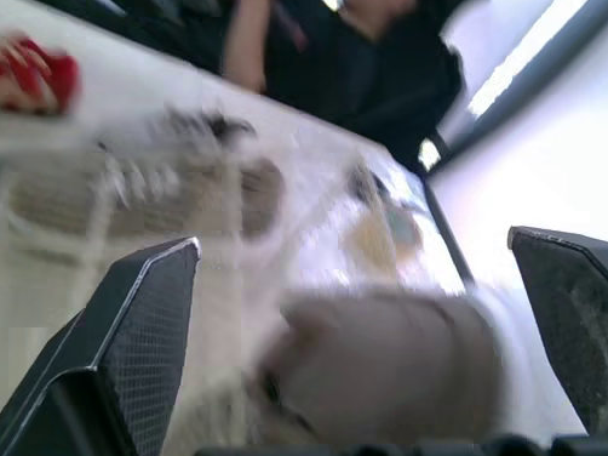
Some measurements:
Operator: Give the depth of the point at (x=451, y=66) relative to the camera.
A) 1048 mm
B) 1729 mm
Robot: A
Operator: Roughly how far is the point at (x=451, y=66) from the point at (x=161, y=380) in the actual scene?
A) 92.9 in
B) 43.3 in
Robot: B
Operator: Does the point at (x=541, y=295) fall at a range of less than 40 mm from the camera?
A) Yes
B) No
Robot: B
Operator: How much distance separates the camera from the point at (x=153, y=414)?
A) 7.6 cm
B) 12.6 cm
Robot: A
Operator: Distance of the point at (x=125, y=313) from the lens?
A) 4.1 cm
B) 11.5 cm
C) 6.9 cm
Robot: C
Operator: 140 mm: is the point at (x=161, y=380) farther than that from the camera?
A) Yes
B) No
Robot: B
